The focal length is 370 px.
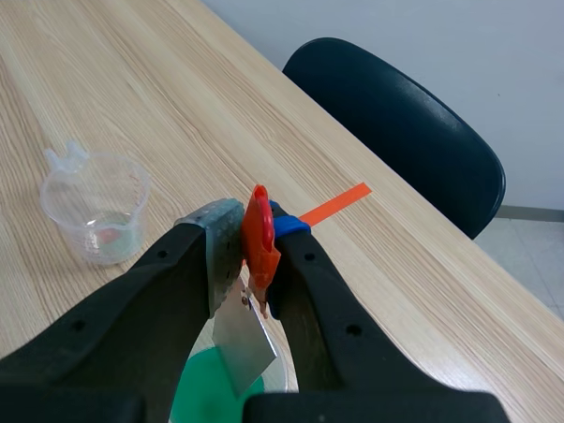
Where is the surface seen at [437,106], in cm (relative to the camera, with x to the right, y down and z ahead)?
(23.8, -16.2, 55.7)

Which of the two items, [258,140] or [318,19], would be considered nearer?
[258,140]

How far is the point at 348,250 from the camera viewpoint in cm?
45.5

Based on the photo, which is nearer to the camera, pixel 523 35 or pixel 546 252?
pixel 523 35

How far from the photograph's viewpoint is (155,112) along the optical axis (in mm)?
538

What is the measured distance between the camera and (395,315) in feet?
1.359

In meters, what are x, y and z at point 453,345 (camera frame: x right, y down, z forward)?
(0.190, 0.149, 0.405)

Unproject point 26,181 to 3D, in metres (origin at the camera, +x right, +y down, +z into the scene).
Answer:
(-0.302, -0.036, 0.427)

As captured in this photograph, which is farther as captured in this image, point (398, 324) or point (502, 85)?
point (502, 85)

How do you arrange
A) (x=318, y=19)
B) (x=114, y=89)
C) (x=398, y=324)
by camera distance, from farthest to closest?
(x=318, y=19)
(x=114, y=89)
(x=398, y=324)

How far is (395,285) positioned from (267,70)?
1.437 ft

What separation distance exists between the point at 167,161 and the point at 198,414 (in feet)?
1.013

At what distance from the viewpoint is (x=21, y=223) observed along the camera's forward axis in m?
0.394

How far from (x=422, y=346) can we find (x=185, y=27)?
0.673m

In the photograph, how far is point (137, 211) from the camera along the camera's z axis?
0.332m

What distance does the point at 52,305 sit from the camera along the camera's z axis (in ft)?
1.149

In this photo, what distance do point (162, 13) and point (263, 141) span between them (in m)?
0.392

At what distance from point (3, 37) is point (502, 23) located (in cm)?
105.3

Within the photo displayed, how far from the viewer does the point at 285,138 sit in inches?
21.88

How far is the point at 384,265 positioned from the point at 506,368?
6.64 inches

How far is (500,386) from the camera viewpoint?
38.8 cm

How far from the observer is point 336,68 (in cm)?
62.1

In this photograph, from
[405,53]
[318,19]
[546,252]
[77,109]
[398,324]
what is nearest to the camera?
[398,324]
